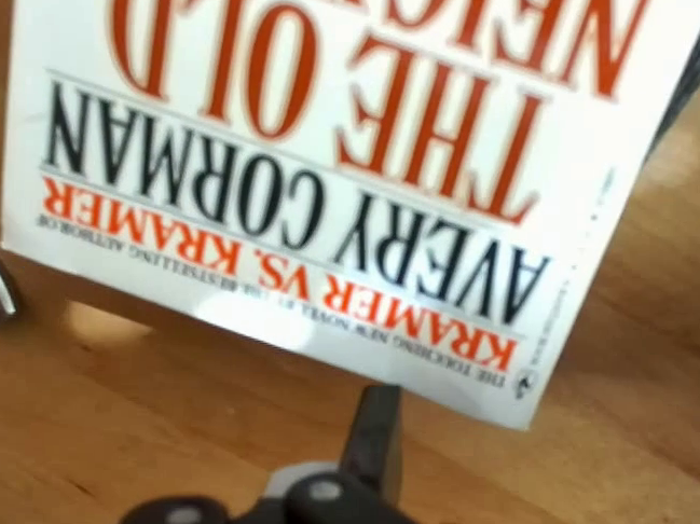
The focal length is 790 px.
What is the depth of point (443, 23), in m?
0.124
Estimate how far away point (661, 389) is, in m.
0.200
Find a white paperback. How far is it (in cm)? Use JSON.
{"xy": [333, 120], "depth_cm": 13.2}
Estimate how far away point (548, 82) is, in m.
0.126
